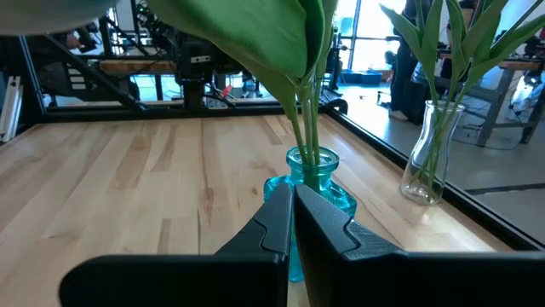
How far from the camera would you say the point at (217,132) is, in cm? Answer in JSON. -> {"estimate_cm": 63.4}
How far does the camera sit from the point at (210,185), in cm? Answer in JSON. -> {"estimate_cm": 42.7}
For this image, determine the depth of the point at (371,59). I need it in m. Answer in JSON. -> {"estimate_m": 4.816}
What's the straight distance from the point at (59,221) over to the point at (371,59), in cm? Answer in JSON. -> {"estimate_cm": 519.5}
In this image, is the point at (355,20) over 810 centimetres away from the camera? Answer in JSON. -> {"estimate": false}
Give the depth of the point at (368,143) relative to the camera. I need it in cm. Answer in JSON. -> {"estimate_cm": 60.2}
